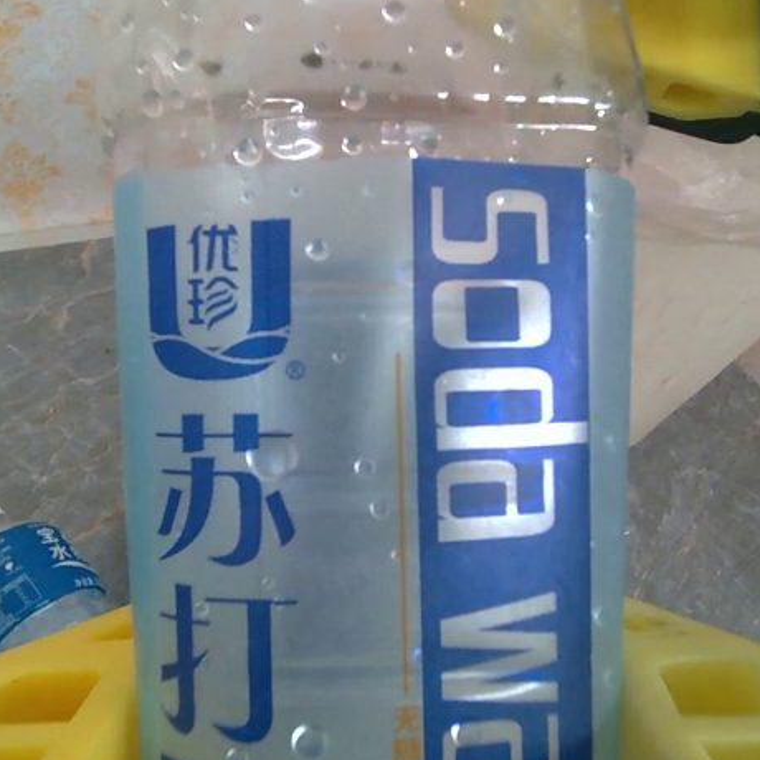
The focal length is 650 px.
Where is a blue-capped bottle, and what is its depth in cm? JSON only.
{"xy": [375, 200], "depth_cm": 5.4}
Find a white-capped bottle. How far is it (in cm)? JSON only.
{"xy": [19, 585], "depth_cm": 29.6}
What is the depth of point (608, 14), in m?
0.06
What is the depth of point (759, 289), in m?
0.38
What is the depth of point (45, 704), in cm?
7.0
